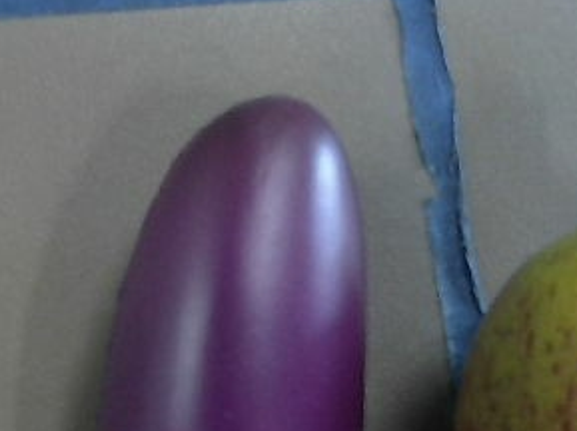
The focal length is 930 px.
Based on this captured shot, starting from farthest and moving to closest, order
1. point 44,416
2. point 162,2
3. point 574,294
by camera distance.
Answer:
point 162,2, point 44,416, point 574,294

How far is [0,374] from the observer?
15.7 cm

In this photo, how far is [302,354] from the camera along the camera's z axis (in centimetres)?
13.8

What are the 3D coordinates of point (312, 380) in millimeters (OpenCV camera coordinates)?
(4, 24, 138)

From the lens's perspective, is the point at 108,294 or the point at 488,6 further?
the point at 488,6

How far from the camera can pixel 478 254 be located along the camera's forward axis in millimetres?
184

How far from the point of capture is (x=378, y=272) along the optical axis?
0.584ft

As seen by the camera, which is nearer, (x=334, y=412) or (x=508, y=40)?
(x=334, y=412)

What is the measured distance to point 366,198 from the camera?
0.181 metres

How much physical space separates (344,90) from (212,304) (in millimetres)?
64

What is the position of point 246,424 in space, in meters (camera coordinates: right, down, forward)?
(-0.006, 0.030, 0.132)

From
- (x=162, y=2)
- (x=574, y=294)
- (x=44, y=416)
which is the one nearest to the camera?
(x=574, y=294)

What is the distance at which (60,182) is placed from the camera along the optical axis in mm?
167

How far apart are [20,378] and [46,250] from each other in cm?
2.3

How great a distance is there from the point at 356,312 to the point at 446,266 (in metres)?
0.039

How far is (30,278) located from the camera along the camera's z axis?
0.532ft

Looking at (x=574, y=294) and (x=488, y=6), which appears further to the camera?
(x=488, y=6)

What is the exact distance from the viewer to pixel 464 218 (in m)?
0.185

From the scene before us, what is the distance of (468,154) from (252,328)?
0.232 feet

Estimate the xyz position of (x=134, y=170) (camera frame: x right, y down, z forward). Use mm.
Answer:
(-28, -8, 171)

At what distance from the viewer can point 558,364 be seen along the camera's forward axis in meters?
0.130

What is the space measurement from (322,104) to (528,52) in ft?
0.144

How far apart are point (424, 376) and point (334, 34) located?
6.8 cm
